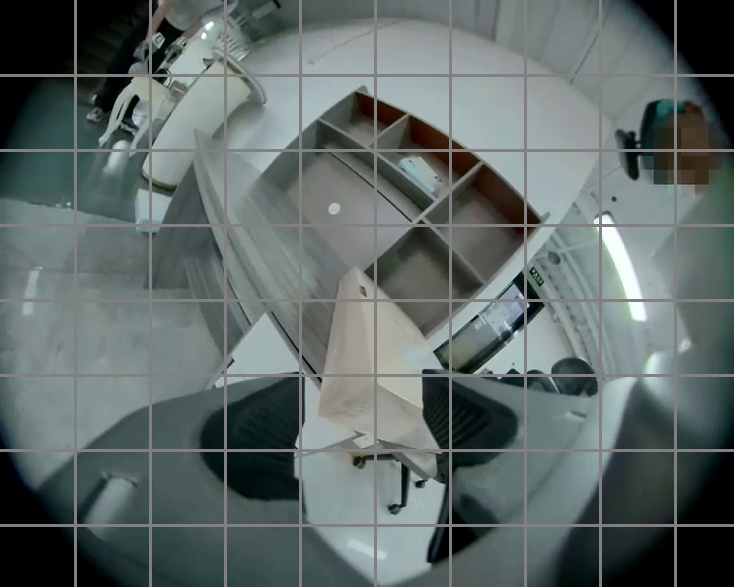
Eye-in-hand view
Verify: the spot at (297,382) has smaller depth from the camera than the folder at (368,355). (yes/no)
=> yes
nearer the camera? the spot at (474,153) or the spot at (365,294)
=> That would be the spot at (365,294).
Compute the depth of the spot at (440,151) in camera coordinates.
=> I'd estimate 19.5 inches.
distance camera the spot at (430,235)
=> Roughly 19.0 inches from the viewpoint.
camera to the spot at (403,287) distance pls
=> Its depth is about 23.2 inches.
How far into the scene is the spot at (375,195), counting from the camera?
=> The depth is 23.7 inches.
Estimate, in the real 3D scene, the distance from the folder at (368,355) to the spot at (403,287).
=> Around 19.1 inches, point to point.
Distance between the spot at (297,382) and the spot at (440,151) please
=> It's about 29.4 inches.
